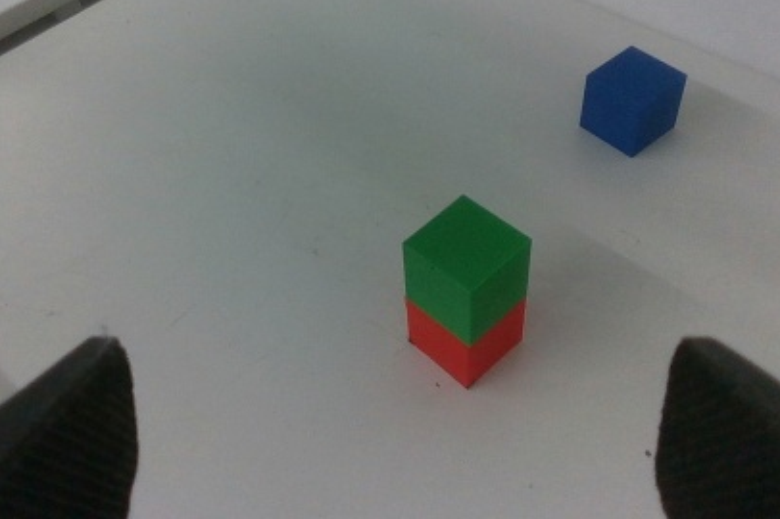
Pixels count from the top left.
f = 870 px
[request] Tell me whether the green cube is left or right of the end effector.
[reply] right
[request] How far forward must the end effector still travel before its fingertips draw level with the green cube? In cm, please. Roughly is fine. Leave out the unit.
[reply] 32
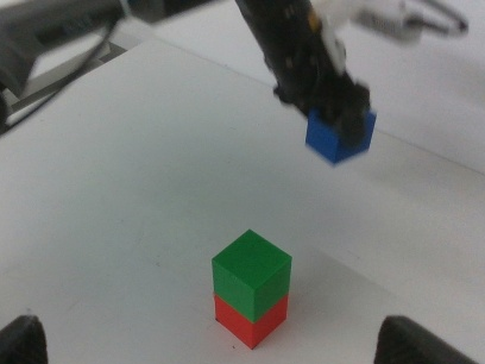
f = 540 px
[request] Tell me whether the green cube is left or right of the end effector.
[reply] right
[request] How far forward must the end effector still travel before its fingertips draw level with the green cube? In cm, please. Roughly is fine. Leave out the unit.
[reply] 31
